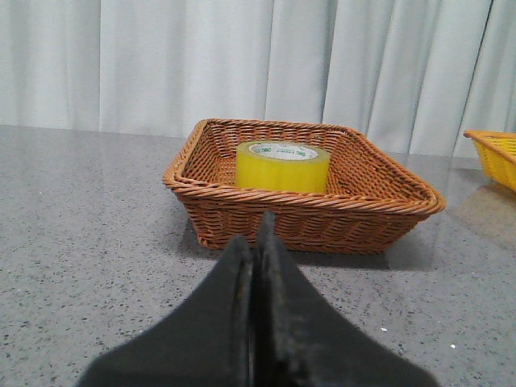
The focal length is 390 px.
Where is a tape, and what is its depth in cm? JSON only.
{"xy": [282, 166], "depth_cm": 41.8}
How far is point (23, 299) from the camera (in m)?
0.270
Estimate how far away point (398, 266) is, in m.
0.356
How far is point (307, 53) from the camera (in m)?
0.748
